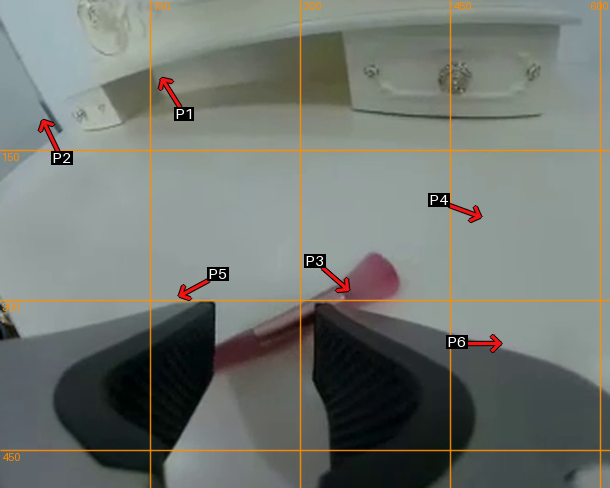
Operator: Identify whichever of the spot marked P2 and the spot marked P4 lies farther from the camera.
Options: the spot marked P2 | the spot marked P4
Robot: the spot marked P2
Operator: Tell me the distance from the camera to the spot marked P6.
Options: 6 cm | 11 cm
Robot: 11 cm
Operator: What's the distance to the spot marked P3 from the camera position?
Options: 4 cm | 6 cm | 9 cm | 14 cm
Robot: 14 cm
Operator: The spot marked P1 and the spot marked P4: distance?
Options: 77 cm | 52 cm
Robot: 52 cm
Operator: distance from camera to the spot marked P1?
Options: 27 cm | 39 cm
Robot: 39 cm
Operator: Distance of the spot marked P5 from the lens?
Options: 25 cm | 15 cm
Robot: 15 cm
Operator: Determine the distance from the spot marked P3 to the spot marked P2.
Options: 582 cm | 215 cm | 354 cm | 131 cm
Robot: 131 cm
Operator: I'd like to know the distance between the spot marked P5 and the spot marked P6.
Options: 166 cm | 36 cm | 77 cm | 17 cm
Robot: 17 cm
